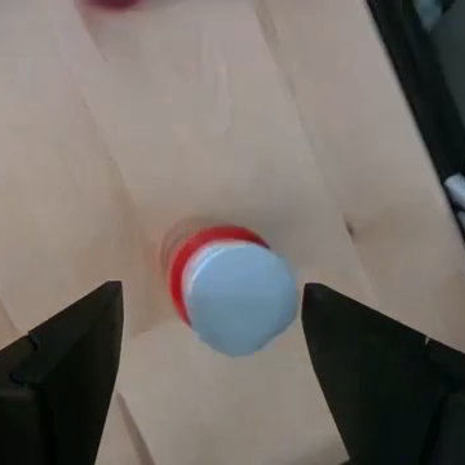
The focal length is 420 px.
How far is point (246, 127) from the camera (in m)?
0.200
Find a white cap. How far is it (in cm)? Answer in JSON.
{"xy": [239, 279], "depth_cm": 10.1}
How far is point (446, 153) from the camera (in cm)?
20.9
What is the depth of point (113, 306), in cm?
9.3
